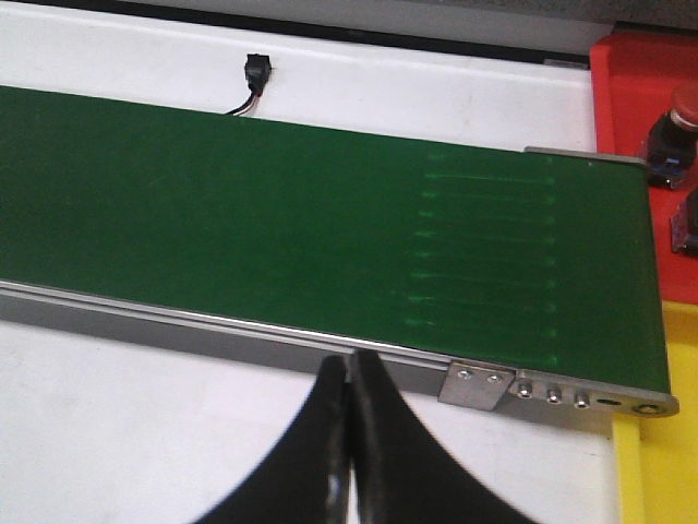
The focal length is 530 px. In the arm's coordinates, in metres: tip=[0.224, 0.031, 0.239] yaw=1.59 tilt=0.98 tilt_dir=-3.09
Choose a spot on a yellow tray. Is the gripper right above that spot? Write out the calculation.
Yellow tray: at (656, 448)
Where the gripper would land: (380, 522)
Offset right in the image ≈ 0.164 m
Offset up in the image ≈ 0.044 m
Image right, in the arm's axes = (cos(yaw), sin(yaw)) = (cos(1.59), sin(1.59)) = (-0.019, 1.000)
Image up, in the arm's axes = (-sin(yaw), cos(yaw)) = (-1.000, -0.019)
Move = offset right × image right + offset up × image up = 0.164 × (-0.019, 1.000) + 0.044 × (-1.000, -0.019) = (-0.047, 0.163) m
Target = tip + move = (0.224, 0.031) + (-0.047, 0.163) = (0.177, 0.194) m
Distance to move = √((-0.047)² + 0.163²) = 0.170 m
Lined up (within 0.02 m)? 0.170 ≥ 0.02, so no
